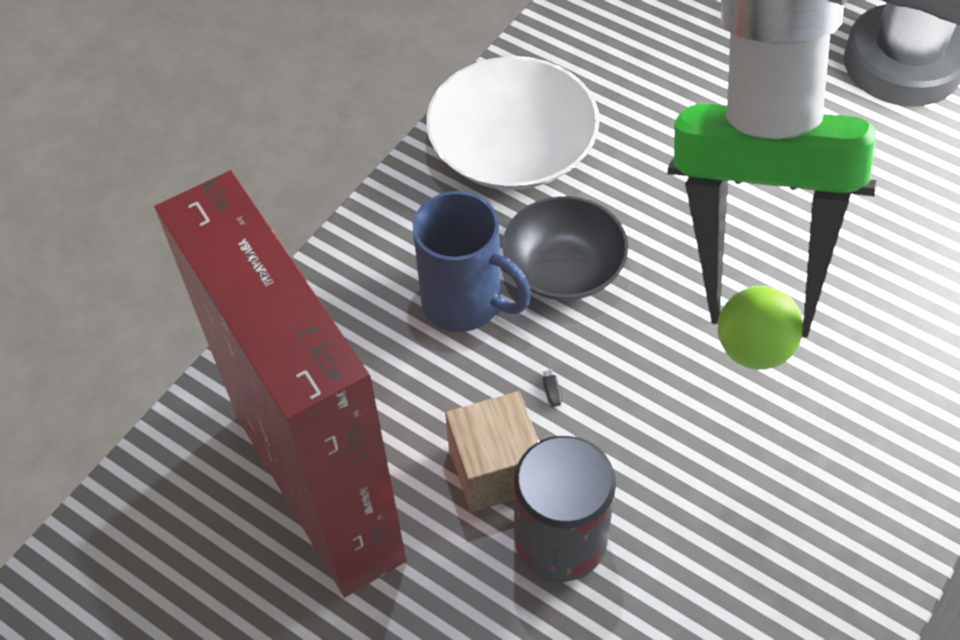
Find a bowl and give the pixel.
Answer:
(512, 122)

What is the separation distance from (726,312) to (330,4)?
177.0 centimetres

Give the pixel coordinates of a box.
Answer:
(289,378)

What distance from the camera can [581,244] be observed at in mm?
1140

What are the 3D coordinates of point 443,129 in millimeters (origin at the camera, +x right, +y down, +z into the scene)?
(-35, -183, 1193)

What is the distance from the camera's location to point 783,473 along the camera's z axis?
3.321ft

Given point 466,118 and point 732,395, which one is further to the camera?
point 466,118

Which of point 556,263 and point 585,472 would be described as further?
point 556,263

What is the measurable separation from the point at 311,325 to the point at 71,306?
4.652 ft

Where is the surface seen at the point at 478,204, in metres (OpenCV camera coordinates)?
(-0.001, -0.097, 1.045)

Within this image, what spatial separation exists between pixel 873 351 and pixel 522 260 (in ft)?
1.039

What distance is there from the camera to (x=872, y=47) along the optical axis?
4.016ft

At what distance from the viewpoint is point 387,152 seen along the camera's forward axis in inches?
87.43

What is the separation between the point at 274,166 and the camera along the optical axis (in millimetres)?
2210

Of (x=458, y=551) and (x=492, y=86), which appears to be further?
(x=492, y=86)

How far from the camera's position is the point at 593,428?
3.411 feet

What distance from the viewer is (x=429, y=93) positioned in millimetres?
2297

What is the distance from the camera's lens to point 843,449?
40.27 inches

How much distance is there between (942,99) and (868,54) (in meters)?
0.086
